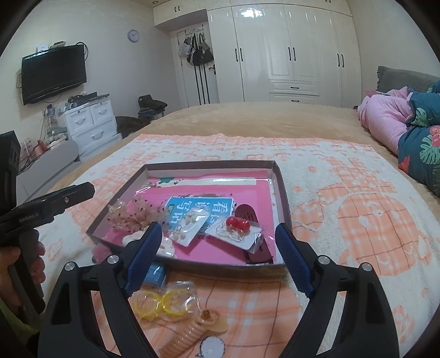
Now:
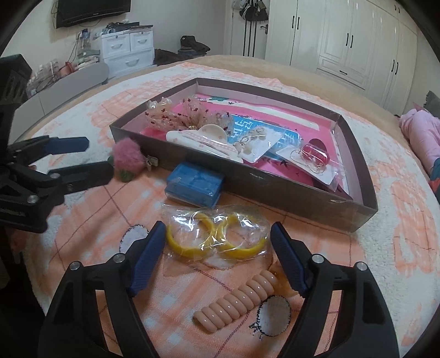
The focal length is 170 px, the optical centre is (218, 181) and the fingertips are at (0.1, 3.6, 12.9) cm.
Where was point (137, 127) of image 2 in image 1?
[104, 228]
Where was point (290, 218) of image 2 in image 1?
[220, 281]
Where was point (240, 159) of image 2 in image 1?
[173, 249]
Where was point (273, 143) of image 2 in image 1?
[203, 222]
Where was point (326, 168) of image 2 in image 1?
[248, 233]
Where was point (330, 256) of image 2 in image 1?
[256, 306]
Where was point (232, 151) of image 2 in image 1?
[167, 244]
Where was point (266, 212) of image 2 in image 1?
[201, 281]
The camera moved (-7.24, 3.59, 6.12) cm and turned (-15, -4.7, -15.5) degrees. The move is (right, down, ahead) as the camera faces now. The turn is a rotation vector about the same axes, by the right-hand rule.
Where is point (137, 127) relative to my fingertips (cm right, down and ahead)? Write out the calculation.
Match in image 1: (104, 228)
Lens distortion: too large to triangulate
Depth by eye: about 21.2 cm
Right of the camera: about -11.5 cm
Down from the camera: about -7.6 cm
Offset = (right, down, depth) - fingertips = (-11.5, -7.6, 21.2) - (0.1, 3.6, 12.9) = (-11.6, -11.2, 8.3) cm
Is that point where the fingertips would close? no
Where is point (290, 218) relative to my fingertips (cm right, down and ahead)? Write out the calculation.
Match in image 1: (220, 281)
Lens distortion: too large to triangulate
Depth by eye: about 13.8 cm
Right of the camera: about 6.4 cm
Down from the camera: about 3.3 cm
Offset = (right, down, depth) - fingertips = (6.4, 3.3, 13.8) - (0.1, 3.6, 12.9) = (6.3, -0.3, 0.9) cm
Is that point where the fingertips would close? no
